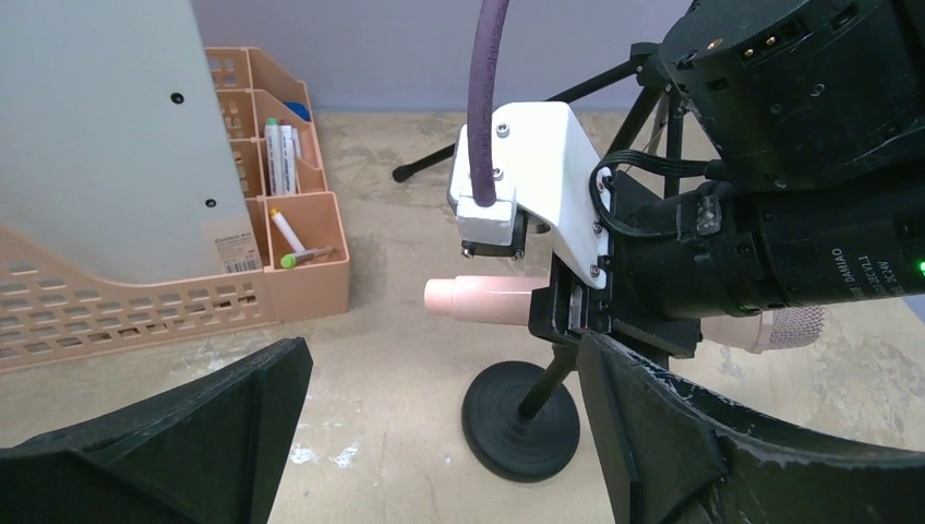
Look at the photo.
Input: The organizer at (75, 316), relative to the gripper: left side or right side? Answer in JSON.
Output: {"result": "left"}
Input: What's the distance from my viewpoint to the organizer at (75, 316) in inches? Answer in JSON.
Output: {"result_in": 14}
